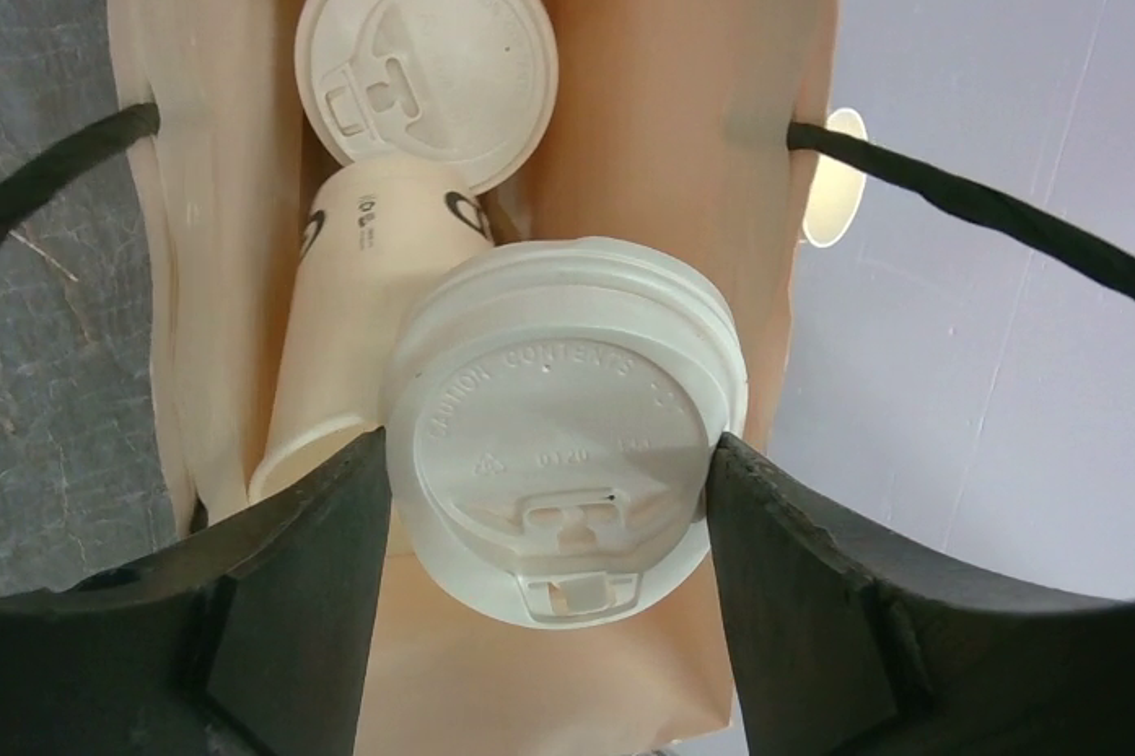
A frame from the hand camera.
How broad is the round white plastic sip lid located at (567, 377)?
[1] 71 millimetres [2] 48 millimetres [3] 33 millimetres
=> 1
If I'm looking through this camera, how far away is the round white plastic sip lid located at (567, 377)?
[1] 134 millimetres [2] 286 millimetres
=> 1
